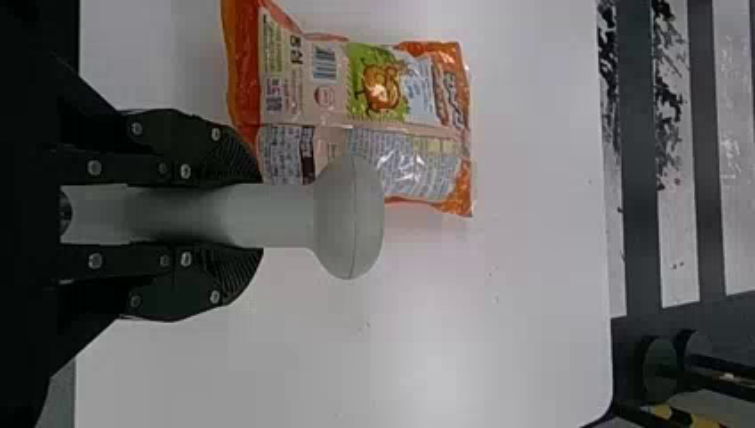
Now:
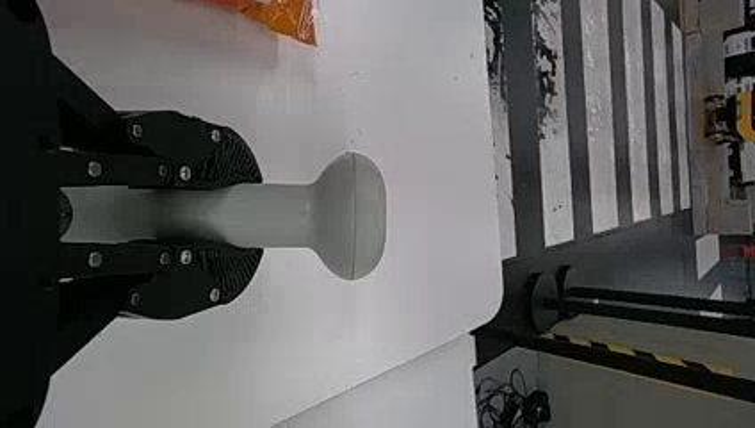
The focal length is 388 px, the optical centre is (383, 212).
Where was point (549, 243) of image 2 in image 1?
[667, 303]
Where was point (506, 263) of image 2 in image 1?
[614, 322]
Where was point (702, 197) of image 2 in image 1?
out of view
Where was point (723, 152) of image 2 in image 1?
out of view
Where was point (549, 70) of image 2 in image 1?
[672, 116]
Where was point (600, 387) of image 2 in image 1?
out of view
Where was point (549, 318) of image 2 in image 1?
[664, 386]
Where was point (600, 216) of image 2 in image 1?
[735, 276]
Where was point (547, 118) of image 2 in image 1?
[668, 167]
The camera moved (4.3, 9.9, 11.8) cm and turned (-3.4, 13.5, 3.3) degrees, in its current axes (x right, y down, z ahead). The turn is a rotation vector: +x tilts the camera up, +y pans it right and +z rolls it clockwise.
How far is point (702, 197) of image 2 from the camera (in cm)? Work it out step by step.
Match in image 1: out of view, so can't triangulate
Depth ≈ 507.8 cm
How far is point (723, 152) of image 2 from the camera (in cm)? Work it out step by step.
Match in image 1: out of view, so can't triangulate
Depth ≈ 598.8 cm
